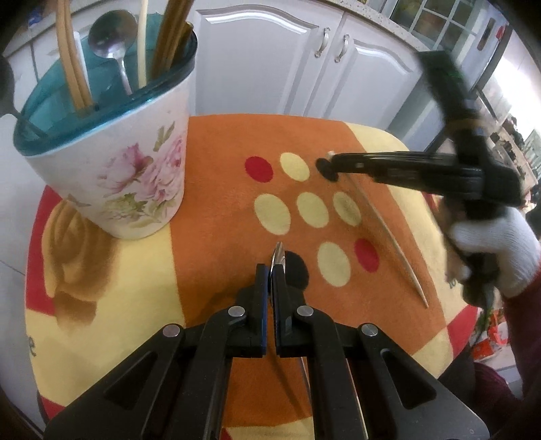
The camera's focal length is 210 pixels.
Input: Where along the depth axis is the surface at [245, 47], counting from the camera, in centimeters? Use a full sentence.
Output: The z-distance from the camera to the surface at [245, 47] is 40.5 cm.
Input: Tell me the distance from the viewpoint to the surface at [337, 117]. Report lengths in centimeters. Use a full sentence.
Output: From where the picture was taken, the surface at [337, 117] is about 70.2 cm away.
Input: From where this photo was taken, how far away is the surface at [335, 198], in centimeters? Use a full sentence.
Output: The distance between the lens and the surface at [335, 198] is 20.9 cm.
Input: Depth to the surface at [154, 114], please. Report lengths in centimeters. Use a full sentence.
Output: In this image, the depth of the surface at [154, 114] is roughly 7.1 cm.
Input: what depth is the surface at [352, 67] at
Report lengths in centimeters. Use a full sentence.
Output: Measured from the camera, the surface at [352, 67] is 49.9 cm away.
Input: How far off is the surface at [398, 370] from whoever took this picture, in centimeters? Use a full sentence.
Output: The surface at [398, 370] lies at roughly 4.6 cm from the camera.
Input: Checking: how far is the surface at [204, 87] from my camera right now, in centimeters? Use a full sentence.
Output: In camera coordinates, the surface at [204, 87] has a depth of 49.1 cm.
